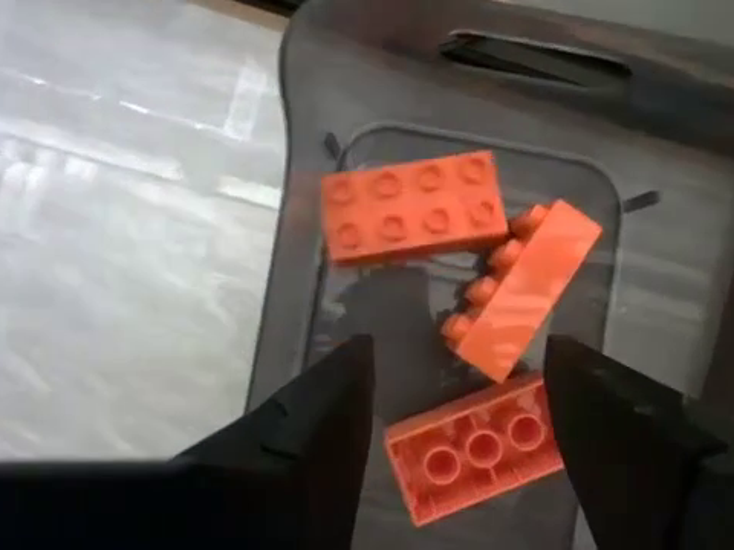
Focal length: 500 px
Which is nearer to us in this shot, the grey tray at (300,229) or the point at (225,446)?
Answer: point at (225,446)
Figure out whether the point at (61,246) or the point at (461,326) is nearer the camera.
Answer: point at (461,326)
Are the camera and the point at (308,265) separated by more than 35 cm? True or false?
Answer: false
